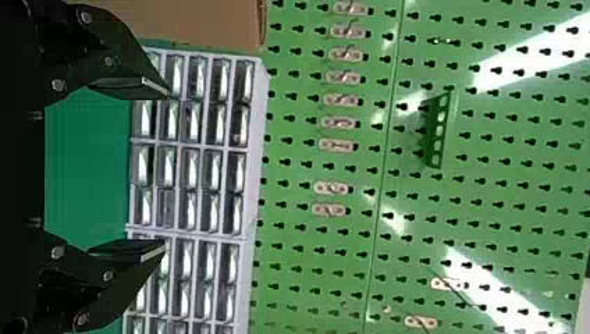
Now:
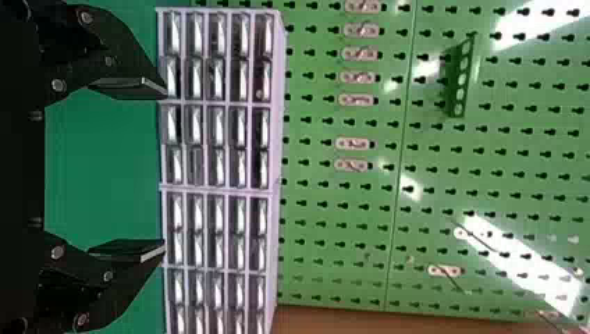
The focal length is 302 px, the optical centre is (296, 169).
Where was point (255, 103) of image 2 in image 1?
[231, 147]
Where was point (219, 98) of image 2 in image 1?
[194, 140]
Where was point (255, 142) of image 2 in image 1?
[229, 186]
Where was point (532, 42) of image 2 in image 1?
[504, 98]
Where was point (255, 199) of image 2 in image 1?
[226, 245]
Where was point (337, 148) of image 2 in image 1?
[315, 192]
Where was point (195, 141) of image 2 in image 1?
[167, 183]
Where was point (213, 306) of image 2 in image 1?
out of view
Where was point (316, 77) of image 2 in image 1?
[297, 120]
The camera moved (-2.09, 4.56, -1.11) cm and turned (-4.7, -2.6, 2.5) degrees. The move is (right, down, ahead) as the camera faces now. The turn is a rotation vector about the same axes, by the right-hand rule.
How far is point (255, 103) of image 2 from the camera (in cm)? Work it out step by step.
Same point in image 1: (231, 147)
Lens distortion: small
Without the rotation = (231, 147) rotated by (4.7, 2.6, -2.5) degrees = (243, 125)
Disparity in y = 125 - 103 = 22 px
Pixels from centre = 125 - 169 = -44 px
Depth = (focal length * move down - pixels from centre * move ahead) / disparity = (302 * 4.56 - (-44) * (-1.11)) / 22 = (1377.12 - 48.84) / 22 = 1328.28 / 22 = 60.4 cm
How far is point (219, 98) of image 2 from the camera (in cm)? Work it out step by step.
Same point in image 1: (194, 140)
Lens distortion: small
Without the rotation = (194, 140) rotated by (4.7, 2.6, -2.5) degrees = (206, 120)
Disparity in y = 120 - 98 = 22 px
Pixels from centre = 120 - 169 = -49 px
Depth = (focal length * move down - pixels from centre * move ahead) / disparity = (302 * 4.56 - (-49) * (-1.11)) / 22 = (1377.12 - 54.39) / 22 = 1322.73 / 22 = 60.1 cm
